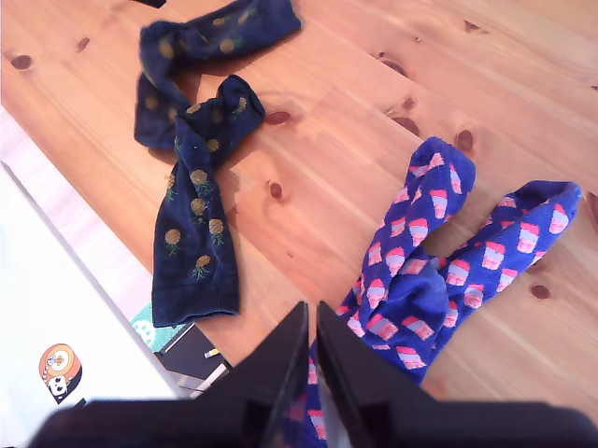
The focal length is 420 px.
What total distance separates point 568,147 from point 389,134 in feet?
0.52

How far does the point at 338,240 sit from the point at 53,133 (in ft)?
1.17

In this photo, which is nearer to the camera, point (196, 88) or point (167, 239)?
point (167, 239)

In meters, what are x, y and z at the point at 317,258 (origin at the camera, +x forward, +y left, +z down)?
(0.385, -0.011, 0.029)

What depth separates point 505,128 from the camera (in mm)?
398

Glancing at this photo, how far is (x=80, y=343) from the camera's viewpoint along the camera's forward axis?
375 millimetres

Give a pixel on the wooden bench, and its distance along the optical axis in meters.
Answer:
(355,112), 0.432 meters

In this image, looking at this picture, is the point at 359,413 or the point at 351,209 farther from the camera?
the point at 351,209

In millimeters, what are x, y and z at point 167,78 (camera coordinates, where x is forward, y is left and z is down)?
(450, 146, -157)

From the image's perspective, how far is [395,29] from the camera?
0.46m

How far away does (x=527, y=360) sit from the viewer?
0.33 m

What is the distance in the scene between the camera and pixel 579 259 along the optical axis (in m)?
0.35

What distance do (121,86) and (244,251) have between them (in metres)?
0.26

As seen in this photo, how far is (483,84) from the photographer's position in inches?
16.47

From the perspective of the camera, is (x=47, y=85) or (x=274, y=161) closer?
(x=274, y=161)

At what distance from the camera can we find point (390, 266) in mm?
308

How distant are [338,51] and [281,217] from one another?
200 millimetres

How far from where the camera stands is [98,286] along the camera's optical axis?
1.341 ft
